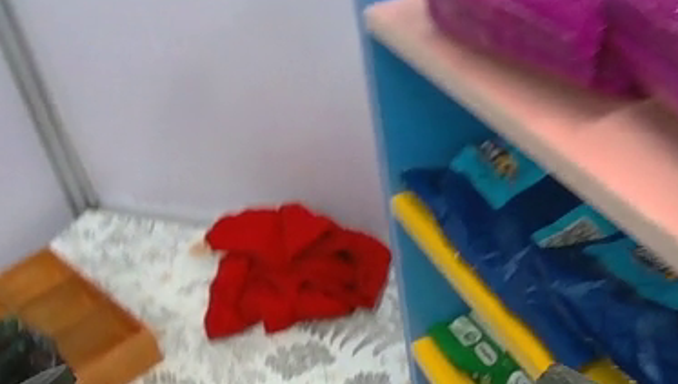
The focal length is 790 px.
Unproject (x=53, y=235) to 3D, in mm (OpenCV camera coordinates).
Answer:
(-424, 65, 1150)

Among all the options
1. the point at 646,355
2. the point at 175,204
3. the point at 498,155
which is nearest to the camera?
the point at 646,355

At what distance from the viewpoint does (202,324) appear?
0.878 m

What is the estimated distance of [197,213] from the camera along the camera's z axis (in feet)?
3.547

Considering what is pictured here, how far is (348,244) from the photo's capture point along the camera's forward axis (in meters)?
0.865

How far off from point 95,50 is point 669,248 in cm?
88.3

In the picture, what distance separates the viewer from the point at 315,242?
0.850 meters

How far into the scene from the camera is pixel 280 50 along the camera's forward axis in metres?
0.882

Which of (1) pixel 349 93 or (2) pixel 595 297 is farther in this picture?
(1) pixel 349 93

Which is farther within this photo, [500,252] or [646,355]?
[500,252]

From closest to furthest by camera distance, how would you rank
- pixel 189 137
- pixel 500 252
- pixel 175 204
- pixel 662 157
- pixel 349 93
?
pixel 662 157 → pixel 500 252 → pixel 349 93 → pixel 189 137 → pixel 175 204

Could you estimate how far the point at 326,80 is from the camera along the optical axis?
0.876 meters

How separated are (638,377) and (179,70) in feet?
2.451

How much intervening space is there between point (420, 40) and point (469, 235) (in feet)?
0.373

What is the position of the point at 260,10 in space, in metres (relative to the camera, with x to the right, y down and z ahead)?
(-0.084, -0.191, 0.863)

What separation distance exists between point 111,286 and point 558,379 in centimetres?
90.8

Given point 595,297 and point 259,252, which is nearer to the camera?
point 595,297

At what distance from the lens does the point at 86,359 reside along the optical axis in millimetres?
854

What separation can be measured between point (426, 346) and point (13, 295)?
56.2 centimetres

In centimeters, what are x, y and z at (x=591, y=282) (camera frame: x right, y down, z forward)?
(11.4, 4.2, 35.6)

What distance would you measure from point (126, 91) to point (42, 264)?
9.67 inches

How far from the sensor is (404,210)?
519 mm

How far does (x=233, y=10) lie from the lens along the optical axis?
2.886 ft
